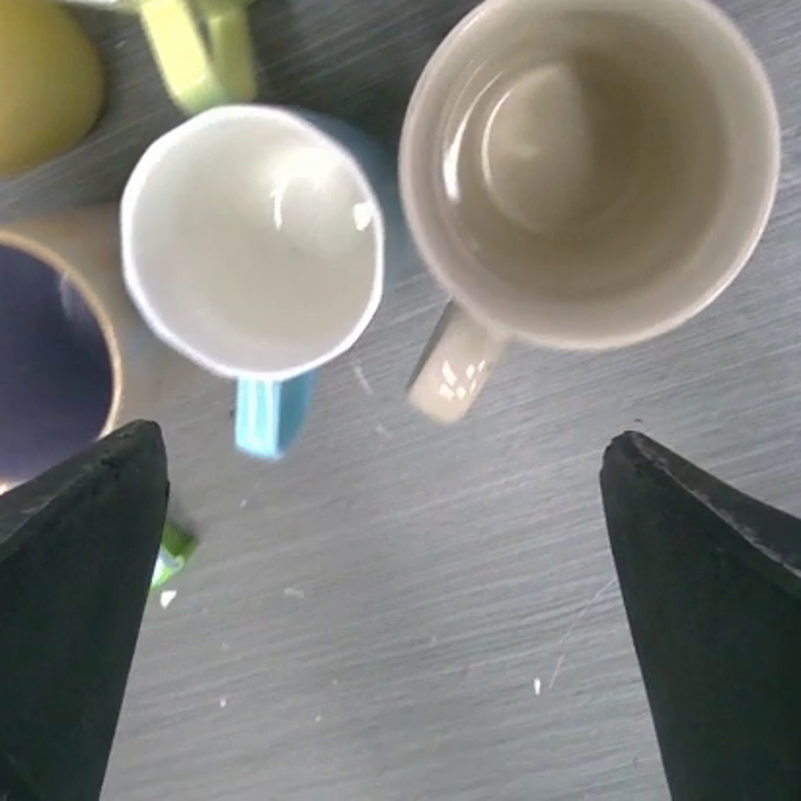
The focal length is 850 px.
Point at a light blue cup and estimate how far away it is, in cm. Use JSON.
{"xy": [262, 217], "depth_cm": 28.0}
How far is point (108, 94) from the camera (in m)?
0.360
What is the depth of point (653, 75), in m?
0.259
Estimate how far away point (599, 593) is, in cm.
38.6
